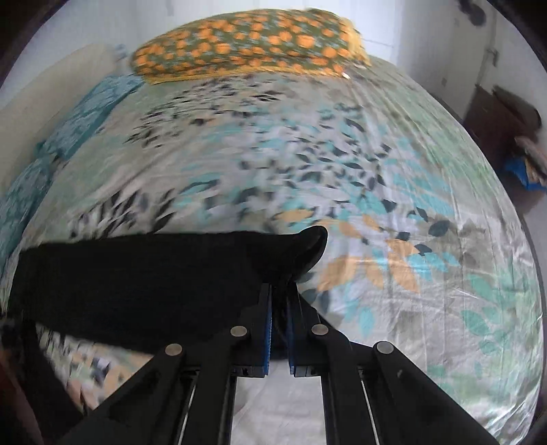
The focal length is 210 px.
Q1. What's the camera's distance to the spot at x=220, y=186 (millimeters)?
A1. 305 mm

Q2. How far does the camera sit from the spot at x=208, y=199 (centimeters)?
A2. 29.4 cm

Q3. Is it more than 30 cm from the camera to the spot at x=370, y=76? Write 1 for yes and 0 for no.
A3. 1

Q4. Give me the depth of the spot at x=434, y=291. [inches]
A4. 7.8 in

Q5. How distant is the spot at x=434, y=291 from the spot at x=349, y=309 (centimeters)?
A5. 11.6 cm

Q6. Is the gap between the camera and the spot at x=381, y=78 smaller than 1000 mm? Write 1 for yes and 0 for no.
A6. 1

